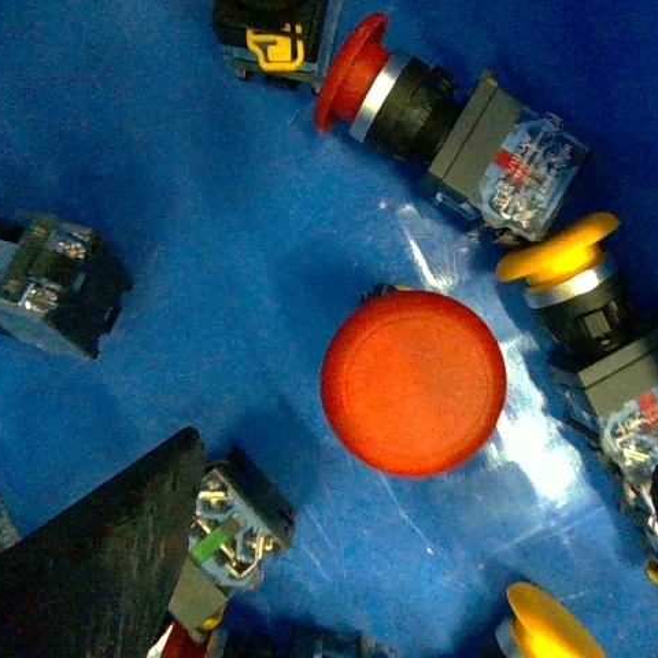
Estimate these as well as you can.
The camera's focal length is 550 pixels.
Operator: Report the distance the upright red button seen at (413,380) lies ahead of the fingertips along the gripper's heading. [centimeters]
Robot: about 0.9cm
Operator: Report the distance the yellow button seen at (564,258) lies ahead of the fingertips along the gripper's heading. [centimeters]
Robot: about 6.1cm
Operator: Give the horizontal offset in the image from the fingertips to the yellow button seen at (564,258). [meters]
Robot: 0.042m to the right
